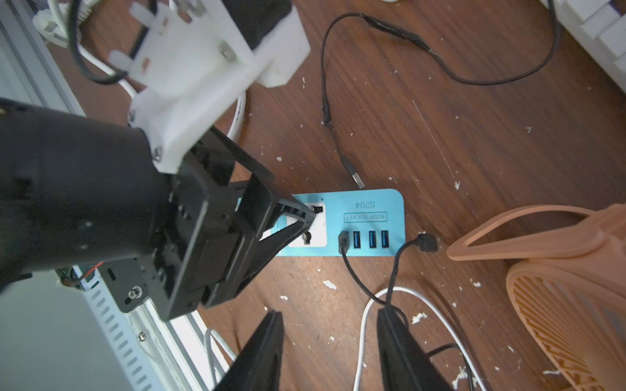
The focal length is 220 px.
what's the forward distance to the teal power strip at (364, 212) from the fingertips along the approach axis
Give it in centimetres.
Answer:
Approx. 8.0 cm.
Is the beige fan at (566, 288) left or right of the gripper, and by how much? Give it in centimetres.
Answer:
Maybe 11.3 cm right.
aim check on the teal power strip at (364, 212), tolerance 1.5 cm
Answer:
No
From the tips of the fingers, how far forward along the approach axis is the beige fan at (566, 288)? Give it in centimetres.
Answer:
About 1.1 cm.
